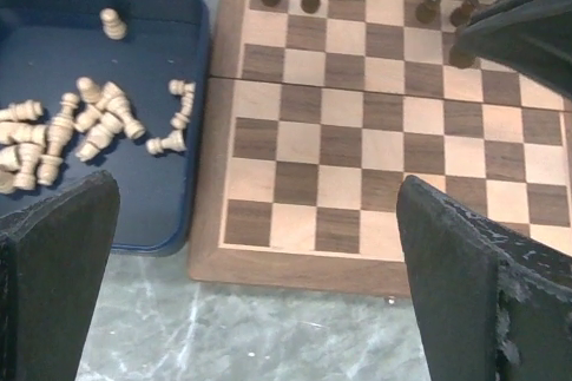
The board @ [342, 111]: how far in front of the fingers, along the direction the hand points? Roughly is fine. 16 centimeters
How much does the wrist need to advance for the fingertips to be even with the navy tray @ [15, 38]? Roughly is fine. 22 centimeters
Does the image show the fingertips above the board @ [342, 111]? no
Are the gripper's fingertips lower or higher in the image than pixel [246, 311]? higher
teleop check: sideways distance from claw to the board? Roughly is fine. 5 centimeters to the right
